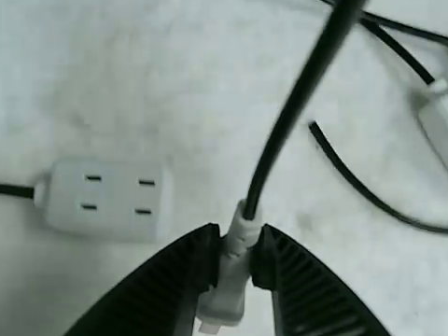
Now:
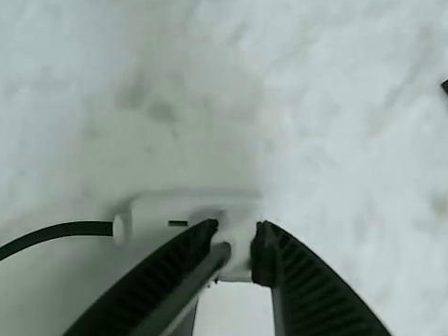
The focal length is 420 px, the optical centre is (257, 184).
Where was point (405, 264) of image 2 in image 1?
hidden
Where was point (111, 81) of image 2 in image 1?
[56, 149]
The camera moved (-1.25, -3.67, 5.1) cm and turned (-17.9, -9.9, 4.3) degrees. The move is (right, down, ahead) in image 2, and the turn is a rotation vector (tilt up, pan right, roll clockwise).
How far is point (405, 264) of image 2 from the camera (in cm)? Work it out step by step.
Same point in image 1: hidden, so can't triangulate
Estimated depth ≈ 14.1 cm
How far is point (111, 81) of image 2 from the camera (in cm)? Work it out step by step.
Same point in image 1: (56, 149)
Lens distortion: small
With the camera's turn undone = (56, 149) rotated by (17.9, 9.9, -4.3) degrees = (122, 29)
Parallax in y = 29 - 81 = -52 px
Pixels from centre = 29 - 184 = -155 px
Depth = (focal length · move down - pixels from centre · move ahead) / parallax = (420 · (-3.67) - (-155) · 5.1) / (-52) = (-1541.4 - (-790.5)) / (-52) = -750.9 / (-52) = 14.4 cm
